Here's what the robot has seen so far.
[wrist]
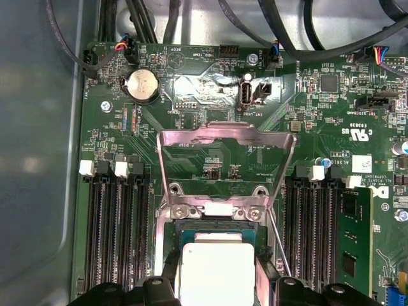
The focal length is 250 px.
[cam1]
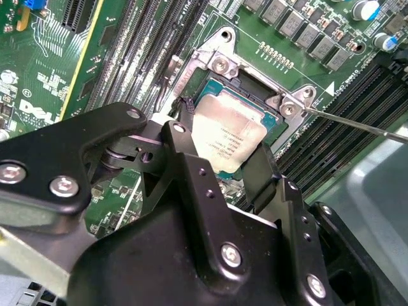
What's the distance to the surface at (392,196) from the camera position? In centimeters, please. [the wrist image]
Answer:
Looks like 16.6 centimetres.
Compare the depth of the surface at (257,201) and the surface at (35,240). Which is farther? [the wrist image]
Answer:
It would be the surface at (257,201).
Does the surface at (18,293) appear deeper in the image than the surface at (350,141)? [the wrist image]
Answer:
No.
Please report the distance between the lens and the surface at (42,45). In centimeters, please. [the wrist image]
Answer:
It's 12.8 centimetres away.
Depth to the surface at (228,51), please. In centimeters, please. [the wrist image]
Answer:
The depth is 16.7 centimetres.
